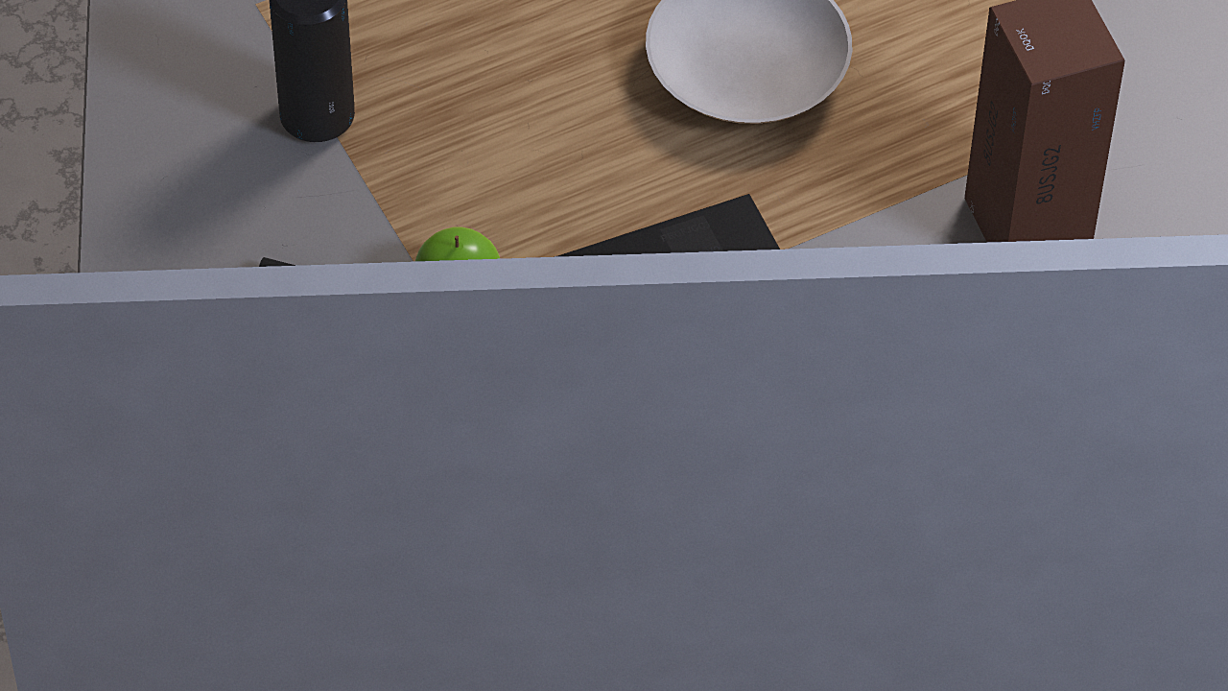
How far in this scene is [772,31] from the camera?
9.350 ft

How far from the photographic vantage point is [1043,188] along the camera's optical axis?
2661 mm

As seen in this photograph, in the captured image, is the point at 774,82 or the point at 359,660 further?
the point at 774,82

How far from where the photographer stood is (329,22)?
268.9 centimetres

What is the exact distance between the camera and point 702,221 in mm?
2407

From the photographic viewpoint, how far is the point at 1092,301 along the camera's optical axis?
6.919 ft

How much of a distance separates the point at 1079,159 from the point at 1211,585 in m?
0.407

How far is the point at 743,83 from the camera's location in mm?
2821

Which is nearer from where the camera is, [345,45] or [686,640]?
[686,640]

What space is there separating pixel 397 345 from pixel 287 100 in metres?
0.681

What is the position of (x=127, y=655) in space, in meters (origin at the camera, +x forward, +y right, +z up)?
(2.346, -0.288, -0.183)

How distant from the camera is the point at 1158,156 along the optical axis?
2.791 m

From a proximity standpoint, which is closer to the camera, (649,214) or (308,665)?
(308,665)

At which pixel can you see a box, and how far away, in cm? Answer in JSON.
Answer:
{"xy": [1043, 121], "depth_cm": 259.9}

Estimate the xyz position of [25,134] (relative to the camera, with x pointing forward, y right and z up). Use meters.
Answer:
(3.935, -0.584, 0.209)

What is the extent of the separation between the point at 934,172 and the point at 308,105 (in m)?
0.440

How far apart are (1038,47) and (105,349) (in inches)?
29.70

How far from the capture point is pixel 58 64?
3989 mm

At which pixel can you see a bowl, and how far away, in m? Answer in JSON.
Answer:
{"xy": [749, 55], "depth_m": 2.836}
